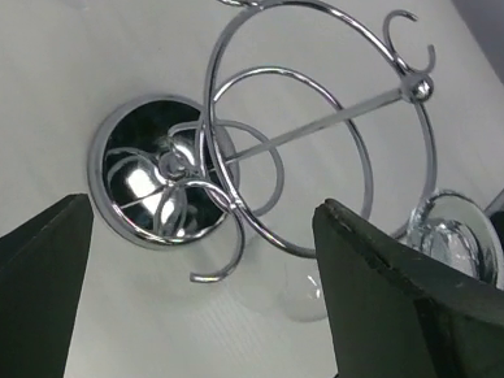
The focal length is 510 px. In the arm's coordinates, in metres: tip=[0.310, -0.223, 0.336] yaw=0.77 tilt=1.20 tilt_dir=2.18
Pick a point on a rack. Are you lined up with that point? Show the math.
Rack: pixel (151, 191)
Spot straight below the gripper: (61, 269)
Gap right in the image ~ 0.073 m
Gap up in the image ~ 0.070 m
Image right, in the arm's axes = (cos(yaw), sin(yaw)) = (cos(0.77), sin(0.77)) = (0.718, 0.696)
Image up, in the arm's axes = (-sin(yaw), cos(yaw)) = (-0.696, 0.718)
Move = gap right * image right + gap up * image up = 0.073 * (0.718, 0.696) + 0.070 * (-0.696, 0.718) = (0.004, 0.101) m
Goal = tip + move = (0.310, -0.223) + (0.004, 0.101) = (0.314, -0.122) m
Distance to move = sqrt(0.004**2 + 0.101**2) = 0.101 m
Lined up (within 0.02 m)? 0.101 >= 0.02, so no
